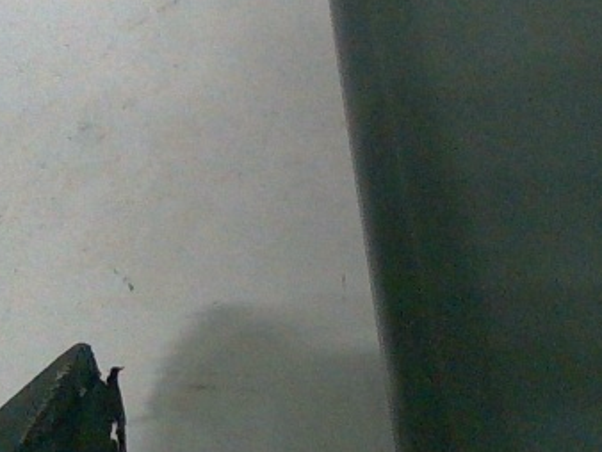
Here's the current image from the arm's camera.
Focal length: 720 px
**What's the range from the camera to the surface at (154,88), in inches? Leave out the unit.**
5.9

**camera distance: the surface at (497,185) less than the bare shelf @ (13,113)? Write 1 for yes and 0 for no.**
1

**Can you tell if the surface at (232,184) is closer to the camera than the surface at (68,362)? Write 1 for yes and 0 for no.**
0

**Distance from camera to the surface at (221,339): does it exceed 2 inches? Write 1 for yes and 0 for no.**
1

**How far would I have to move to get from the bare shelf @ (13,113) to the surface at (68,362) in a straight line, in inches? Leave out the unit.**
3.1

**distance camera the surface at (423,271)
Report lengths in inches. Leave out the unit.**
4.7

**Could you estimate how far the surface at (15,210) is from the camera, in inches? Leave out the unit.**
5.4

